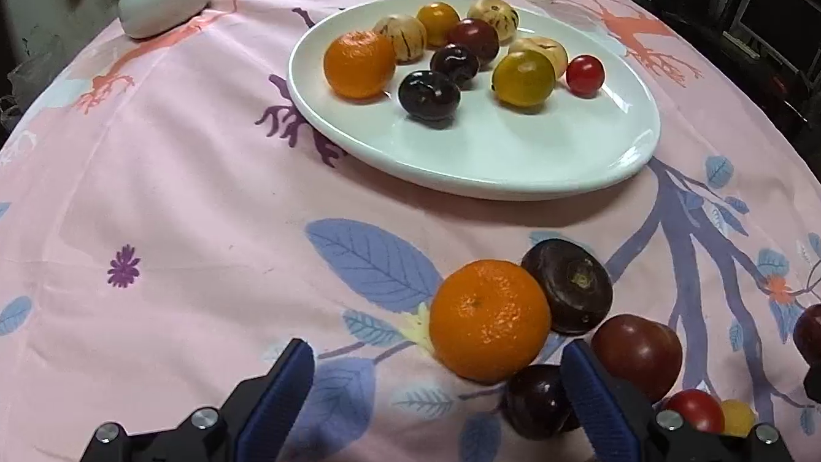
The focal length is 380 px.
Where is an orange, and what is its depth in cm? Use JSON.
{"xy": [489, 313], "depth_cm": 12.8}
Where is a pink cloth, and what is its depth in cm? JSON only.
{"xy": [161, 224], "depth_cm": 16.9}
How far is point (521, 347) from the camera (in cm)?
12.7
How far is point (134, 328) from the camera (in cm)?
13.4
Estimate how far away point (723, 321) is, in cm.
16.1
